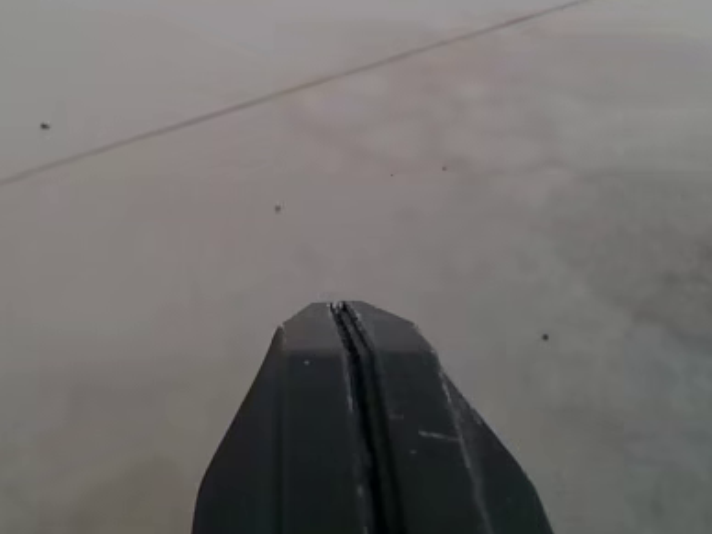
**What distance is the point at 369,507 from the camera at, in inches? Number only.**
2.4

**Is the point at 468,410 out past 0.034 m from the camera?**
yes

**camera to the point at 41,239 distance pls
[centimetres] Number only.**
19.2

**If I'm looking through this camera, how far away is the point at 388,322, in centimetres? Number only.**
8.8

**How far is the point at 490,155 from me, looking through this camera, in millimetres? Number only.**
251

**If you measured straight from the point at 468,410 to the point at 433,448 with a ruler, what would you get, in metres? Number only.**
0.008

